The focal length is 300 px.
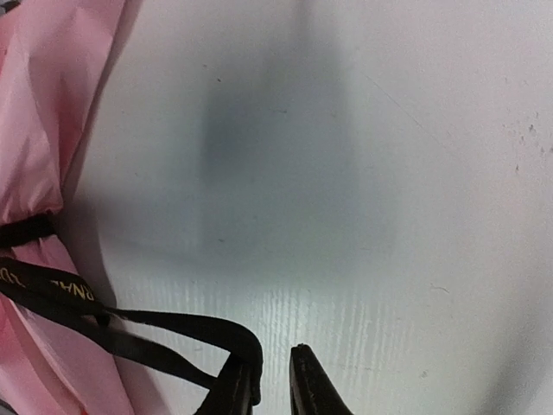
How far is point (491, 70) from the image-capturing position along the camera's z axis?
14.3 cm

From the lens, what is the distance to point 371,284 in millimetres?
160

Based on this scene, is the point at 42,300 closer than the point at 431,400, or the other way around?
the point at 42,300

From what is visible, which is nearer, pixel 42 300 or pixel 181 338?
pixel 42 300

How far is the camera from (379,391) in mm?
165

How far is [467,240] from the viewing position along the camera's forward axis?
0.503 ft

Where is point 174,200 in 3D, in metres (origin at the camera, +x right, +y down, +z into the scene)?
(-0.055, -0.005, 0.164)

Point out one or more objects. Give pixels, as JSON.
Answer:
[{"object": "ribbon", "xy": [173, 324]}]

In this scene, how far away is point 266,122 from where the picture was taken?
0.157 meters

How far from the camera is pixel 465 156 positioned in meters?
0.150

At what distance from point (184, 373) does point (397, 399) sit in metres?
0.146

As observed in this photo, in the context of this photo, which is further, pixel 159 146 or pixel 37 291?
pixel 159 146

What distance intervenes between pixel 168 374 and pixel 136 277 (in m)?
0.072

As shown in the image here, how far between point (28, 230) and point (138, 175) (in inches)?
3.04

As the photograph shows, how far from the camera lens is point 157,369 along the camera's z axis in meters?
0.167

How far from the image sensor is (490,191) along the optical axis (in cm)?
15.0

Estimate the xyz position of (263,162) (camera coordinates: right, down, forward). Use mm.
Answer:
(-3, -24, 159)

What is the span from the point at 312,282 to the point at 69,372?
14.6cm
